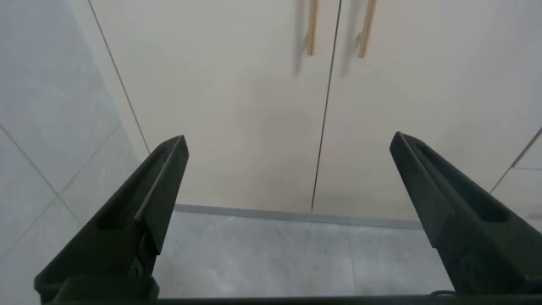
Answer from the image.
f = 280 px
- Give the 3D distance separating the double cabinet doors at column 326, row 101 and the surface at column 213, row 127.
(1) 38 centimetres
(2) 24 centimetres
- (2)
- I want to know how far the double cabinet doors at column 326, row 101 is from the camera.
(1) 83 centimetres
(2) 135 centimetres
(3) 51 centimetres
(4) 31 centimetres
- (3)
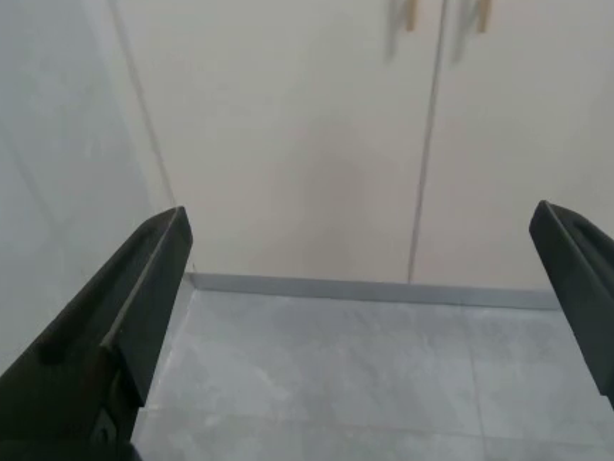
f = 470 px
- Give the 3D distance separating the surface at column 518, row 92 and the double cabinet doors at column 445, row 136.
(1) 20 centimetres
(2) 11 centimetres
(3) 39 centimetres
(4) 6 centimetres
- (2)
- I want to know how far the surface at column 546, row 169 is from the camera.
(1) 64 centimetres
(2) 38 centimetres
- (1)
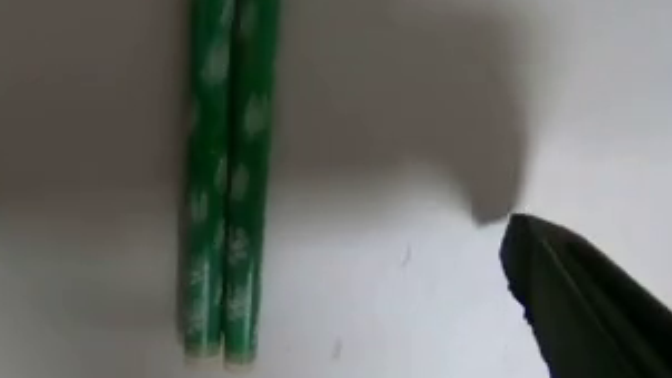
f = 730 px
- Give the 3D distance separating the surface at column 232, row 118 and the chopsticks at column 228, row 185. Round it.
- 1 centimetre
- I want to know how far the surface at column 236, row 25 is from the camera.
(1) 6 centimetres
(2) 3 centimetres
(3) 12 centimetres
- (3)
